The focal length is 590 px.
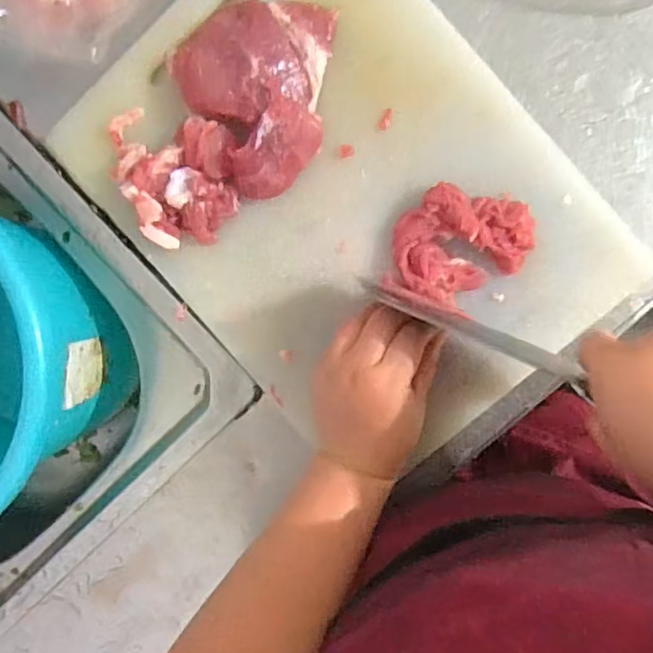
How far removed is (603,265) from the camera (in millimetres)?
431

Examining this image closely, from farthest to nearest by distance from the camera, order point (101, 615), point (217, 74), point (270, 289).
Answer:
point (101, 615) → point (270, 289) → point (217, 74)

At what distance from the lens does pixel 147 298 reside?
1.550 feet

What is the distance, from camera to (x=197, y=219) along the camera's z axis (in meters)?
0.43

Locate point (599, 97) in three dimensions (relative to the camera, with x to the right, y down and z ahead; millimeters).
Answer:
(196, -165, 431)

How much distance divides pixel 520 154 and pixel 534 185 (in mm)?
24

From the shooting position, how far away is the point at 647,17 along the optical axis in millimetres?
425

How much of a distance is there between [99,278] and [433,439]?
304mm

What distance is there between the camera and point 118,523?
483 mm

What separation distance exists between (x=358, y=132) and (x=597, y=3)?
0.620 ft

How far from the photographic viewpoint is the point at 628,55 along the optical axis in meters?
0.43

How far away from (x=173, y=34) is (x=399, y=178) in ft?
0.67

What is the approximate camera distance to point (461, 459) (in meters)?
0.46

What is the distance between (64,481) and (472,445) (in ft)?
1.54

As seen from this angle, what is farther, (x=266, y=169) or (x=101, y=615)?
(x=101, y=615)

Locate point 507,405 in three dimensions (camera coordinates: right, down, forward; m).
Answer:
(0.137, 0.060, 0.450)

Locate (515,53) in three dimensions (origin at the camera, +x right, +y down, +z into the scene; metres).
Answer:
(0.138, -0.199, 0.435)

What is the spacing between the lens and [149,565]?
0.49m

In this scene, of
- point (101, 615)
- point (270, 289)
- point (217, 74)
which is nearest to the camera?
point (217, 74)

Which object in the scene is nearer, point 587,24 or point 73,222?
point 587,24

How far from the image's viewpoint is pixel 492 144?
426mm

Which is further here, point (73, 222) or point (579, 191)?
point (73, 222)
